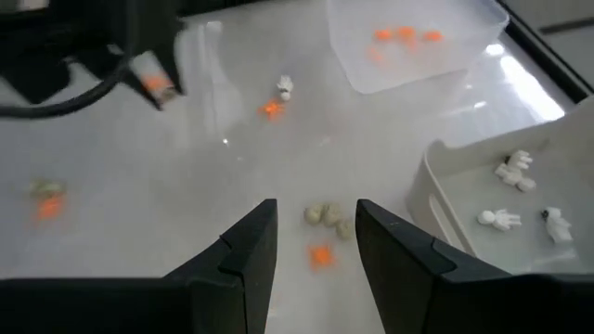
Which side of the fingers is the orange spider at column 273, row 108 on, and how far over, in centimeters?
left by 3.8
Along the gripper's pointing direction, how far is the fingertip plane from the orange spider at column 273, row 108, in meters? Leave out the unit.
0.274
